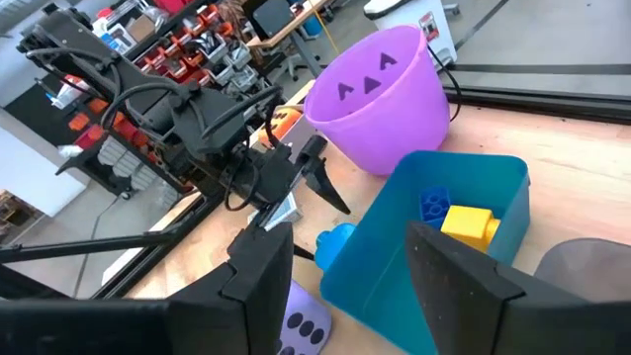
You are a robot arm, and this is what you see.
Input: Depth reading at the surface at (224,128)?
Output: The surface at (224,128) is at a depth of 1.0 ft.
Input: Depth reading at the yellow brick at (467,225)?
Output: The yellow brick at (467,225) is at a depth of 0.9 ft.
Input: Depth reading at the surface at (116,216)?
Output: The surface at (116,216) is at a depth of 12.7 ft.
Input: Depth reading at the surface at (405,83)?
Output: The surface at (405,83) is at a depth of 1.1 ft.
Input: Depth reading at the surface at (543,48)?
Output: The surface at (543,48) is at a depth of 5.7 ft.
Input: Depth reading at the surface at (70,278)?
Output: The surface at (70,278) is at a depth of 10.9 ft.
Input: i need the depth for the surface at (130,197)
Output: From where the picture was taken, the surface at (130,197) is about 13.4 ft away.
